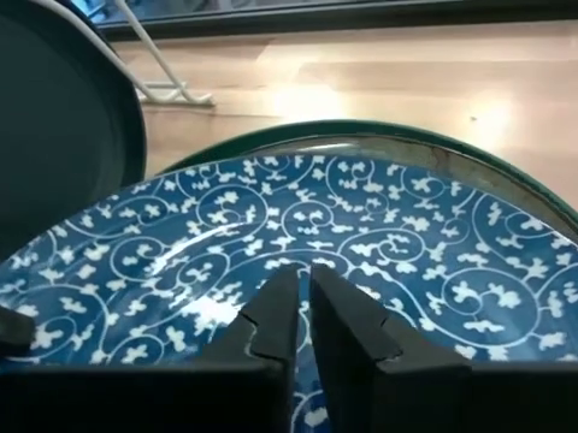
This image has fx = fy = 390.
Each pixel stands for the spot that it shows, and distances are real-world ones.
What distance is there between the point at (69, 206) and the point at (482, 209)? 246 millimetres
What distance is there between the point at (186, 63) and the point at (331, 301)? 388 millimetres
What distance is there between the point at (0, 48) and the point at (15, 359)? 178 millimetres
